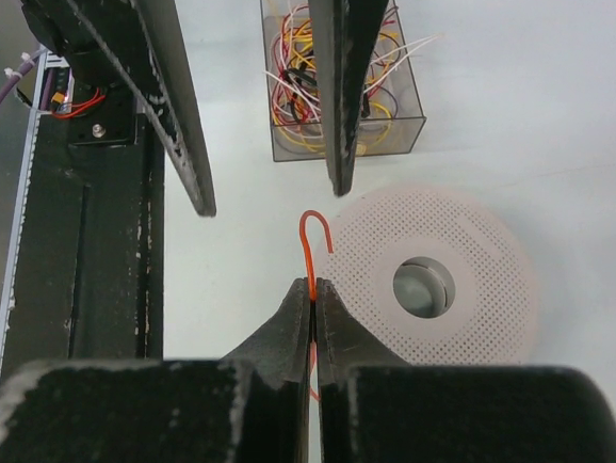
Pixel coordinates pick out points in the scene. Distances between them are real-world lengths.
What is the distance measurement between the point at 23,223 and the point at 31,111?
143 mm

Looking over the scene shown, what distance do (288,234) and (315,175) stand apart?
0.076 m

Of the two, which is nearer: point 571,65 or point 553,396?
point 553,396

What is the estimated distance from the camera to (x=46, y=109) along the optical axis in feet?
1.595

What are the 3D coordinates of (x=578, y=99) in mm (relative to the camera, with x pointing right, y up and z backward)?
(345, 168, -522)

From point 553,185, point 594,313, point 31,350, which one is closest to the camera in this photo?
point 31,350

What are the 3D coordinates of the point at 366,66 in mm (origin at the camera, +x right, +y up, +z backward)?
(15, 44, -111)

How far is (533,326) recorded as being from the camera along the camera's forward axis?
0.343 metres

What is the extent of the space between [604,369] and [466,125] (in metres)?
0.301

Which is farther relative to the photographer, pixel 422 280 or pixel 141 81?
pixel 422 280

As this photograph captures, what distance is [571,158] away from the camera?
488 mm

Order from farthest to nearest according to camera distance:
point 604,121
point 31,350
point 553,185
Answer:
point 604,121
point 553,185
point 31,350

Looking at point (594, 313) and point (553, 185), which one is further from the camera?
point (553, 185)

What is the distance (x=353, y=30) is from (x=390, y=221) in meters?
0.284

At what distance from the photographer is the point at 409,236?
1.226 feet

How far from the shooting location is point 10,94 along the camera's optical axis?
0.496 metres

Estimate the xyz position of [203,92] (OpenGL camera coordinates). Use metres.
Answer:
(-0.126, 0.167, -0.507)

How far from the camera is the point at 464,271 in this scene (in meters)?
0.362

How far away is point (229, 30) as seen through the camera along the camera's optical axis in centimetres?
54.5

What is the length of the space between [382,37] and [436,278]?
30.7 cm

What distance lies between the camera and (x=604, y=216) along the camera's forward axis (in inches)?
18.10

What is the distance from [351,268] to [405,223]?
0.067 m

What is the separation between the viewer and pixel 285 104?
0.470 meters
